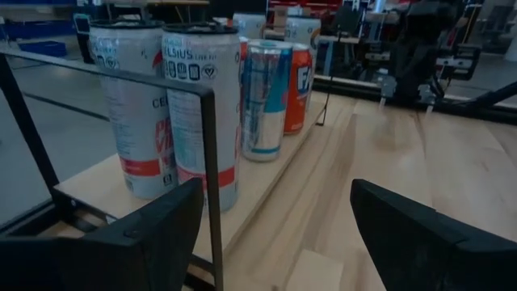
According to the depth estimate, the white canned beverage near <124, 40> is 179 mm from the camera.
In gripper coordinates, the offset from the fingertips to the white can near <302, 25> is 54 mm to the right, 96 mm up and 347 mm forward.
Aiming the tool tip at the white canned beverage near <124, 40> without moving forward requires 104 mm to the left and 64 mm up.
